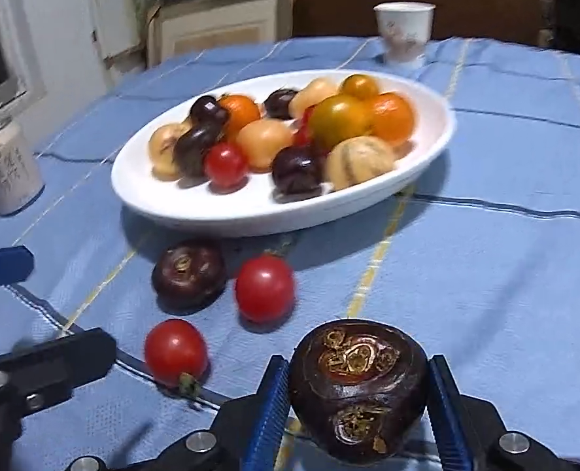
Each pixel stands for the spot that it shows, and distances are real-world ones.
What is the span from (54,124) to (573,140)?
155.1cm

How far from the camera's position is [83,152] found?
1.435 feet

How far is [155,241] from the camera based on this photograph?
0.864ft

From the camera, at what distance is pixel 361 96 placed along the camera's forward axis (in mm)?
318

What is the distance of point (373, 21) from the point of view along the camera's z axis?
46.87 inches

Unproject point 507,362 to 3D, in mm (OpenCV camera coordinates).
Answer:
(92, 54, 147)

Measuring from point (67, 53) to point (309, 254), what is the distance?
1.515 meters

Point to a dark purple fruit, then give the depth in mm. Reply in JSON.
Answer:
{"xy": [188, 275], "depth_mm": 203}

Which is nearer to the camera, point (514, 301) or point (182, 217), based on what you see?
point (514, 301)

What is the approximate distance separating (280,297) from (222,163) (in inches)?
4.76

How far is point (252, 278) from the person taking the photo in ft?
0.605

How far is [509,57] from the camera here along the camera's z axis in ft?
1.605

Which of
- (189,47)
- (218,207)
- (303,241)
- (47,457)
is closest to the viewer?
(47,457)

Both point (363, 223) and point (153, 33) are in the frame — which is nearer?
point (363, 223)

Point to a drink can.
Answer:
(8, 168)

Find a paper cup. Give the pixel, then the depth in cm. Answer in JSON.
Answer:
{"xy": [405, 32], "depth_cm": 44.4}

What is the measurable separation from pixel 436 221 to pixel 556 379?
0.393 feet

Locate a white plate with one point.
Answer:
(252, 210)

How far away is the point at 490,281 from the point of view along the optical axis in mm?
185

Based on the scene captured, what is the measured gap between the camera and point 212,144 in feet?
0.912

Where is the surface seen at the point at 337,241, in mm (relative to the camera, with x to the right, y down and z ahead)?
(27, 4, 229)
